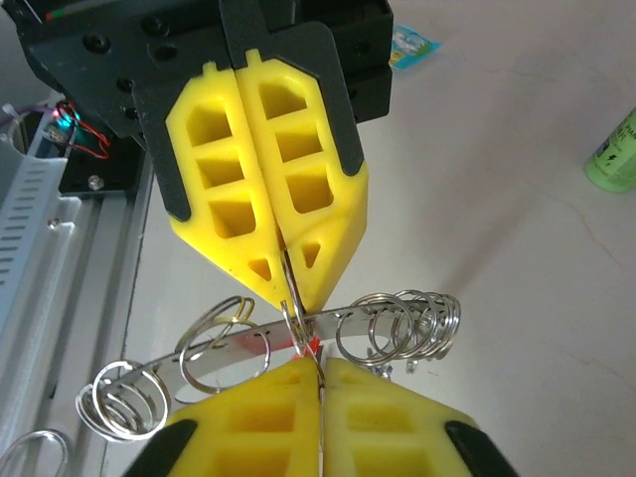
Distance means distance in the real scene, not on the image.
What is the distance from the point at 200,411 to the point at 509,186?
39.7 centimetres

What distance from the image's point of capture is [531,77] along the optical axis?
49.3 centimetres

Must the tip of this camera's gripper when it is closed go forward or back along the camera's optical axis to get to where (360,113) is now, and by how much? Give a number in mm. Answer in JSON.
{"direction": "forward", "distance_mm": 55}

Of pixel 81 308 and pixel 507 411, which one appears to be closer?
pixel 507 411

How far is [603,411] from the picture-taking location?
277 mm

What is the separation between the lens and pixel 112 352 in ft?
0.948

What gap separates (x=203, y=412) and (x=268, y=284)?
3.6 cm

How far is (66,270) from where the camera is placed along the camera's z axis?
12.67 inches

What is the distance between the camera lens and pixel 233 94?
0.316 feet

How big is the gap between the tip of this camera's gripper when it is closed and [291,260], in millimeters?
29

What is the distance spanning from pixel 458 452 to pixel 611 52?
67.8cm

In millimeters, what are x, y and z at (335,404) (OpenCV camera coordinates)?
(3, 30, 69)

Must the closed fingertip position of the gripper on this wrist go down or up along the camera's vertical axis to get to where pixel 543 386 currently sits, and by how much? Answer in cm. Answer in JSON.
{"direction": "down", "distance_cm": 7.5}

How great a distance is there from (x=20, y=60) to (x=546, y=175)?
2.028ft

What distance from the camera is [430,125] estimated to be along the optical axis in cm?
43.5

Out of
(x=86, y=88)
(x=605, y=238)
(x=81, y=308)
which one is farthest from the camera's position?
(x=605, y=238)

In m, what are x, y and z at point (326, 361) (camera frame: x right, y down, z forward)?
(0.002, 0.028, 0.088)

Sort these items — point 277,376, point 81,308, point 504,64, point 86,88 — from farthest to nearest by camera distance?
point 504,64 → point 81,308 → point 86,88 → point 277,376

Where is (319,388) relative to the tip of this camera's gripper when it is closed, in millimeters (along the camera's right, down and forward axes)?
(-1, -5, -19)

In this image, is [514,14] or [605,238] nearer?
[605,238]

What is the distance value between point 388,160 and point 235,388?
0.358m

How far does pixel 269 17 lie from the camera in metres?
0.099

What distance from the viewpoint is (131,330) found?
298 mm

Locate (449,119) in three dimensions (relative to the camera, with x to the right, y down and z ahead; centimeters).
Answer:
(15.2, -13.5, 44.2)

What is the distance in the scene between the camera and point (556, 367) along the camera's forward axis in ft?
0.962

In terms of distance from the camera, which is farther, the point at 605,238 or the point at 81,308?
the point at 605,238

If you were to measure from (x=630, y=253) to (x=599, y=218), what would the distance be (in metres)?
0.042
